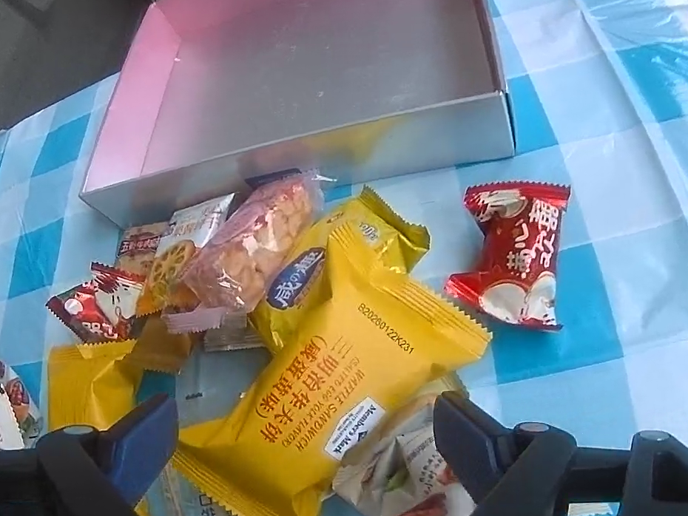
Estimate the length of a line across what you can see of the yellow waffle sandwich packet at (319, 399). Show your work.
True span ≈ 11.3 cm
Edge pixels: (228, 509), (417, 282)
Apparent span = √((417 - 228)² + (509 - 282)²) = 295 px
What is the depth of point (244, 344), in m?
0.274
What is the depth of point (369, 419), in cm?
18.3
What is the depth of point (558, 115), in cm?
25.8
